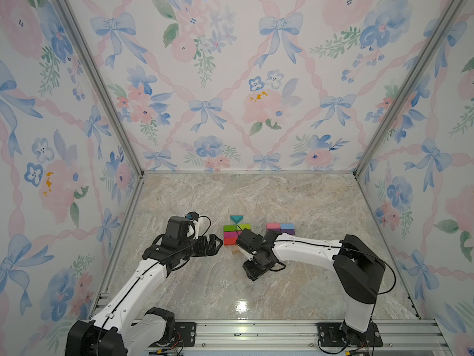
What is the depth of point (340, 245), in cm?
51.3
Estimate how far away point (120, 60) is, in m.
0.837
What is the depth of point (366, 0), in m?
0.715
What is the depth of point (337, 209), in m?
1.088
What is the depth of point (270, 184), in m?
1.187
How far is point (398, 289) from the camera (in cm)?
86.0
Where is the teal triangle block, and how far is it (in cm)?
(236, 219), 102.3 cm
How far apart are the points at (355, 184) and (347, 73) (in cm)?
54.7
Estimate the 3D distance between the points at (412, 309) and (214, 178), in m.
0.982
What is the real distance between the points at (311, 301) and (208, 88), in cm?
90.6
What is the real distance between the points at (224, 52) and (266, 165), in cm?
59.0
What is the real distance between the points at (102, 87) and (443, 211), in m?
1.300
